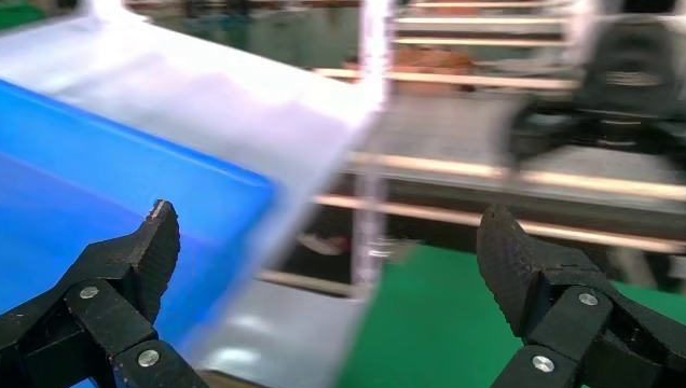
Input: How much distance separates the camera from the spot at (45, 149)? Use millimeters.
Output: About 376 mm
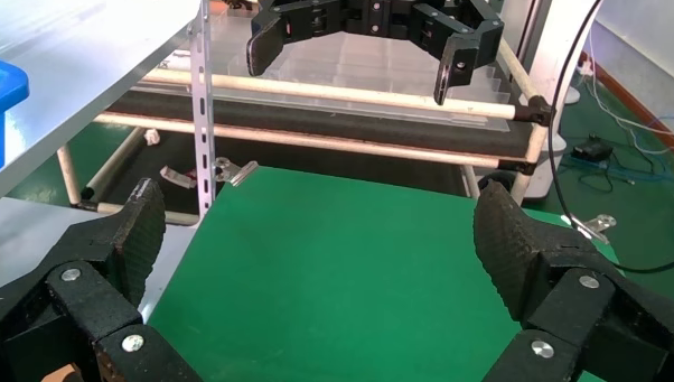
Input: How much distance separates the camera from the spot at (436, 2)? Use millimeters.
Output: About 303 mm
